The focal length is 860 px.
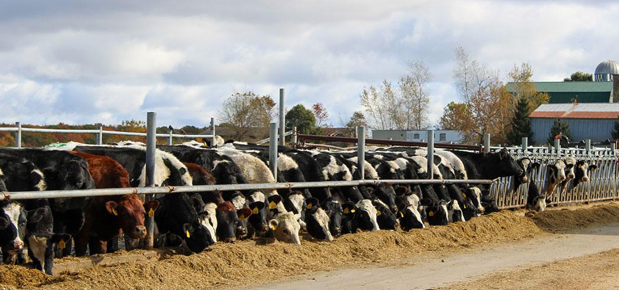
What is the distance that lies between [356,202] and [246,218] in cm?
295

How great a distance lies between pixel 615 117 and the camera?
243ft

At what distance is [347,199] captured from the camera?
1444cm

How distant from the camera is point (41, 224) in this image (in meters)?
9.51

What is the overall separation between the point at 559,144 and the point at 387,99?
1716 inches

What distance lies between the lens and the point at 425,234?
14.1 m

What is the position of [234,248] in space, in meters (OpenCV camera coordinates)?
(-0.95, 1.30, 10.82)

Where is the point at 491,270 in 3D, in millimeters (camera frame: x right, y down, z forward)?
(2347, 1621, 11095)

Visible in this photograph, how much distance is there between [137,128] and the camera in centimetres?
2555

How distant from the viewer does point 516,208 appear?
20168 mm

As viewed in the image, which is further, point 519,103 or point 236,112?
point 519,103

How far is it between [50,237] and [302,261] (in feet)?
11.0

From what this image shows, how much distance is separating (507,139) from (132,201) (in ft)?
211

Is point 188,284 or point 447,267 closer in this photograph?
point 188,284

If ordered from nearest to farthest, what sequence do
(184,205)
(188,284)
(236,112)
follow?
(188,284), (184,205), (236,112)

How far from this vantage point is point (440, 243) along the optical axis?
13866 mm

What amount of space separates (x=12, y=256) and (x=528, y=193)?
14.5m

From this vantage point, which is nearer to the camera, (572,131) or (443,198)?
(443,198)

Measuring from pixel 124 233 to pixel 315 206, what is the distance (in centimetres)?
346

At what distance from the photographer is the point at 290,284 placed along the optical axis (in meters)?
9.69

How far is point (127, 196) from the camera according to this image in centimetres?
1048

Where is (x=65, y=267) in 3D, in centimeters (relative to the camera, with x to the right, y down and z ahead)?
(-269, 135, 943)

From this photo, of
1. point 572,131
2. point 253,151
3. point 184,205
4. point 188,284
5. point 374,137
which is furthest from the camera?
point 572,131
